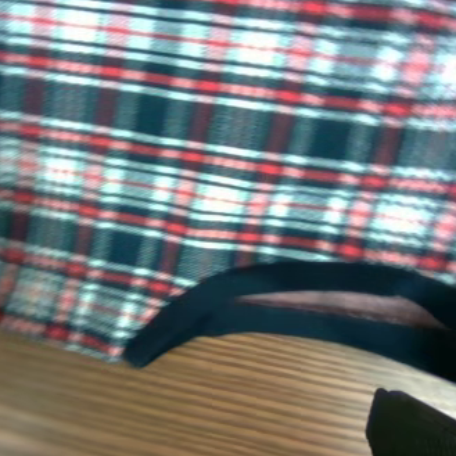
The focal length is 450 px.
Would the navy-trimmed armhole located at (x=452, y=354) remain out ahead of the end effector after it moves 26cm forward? No.
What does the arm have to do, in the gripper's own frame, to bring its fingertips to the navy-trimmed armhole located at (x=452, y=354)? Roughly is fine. Right 14cm, down 7cm, forward 11cm.
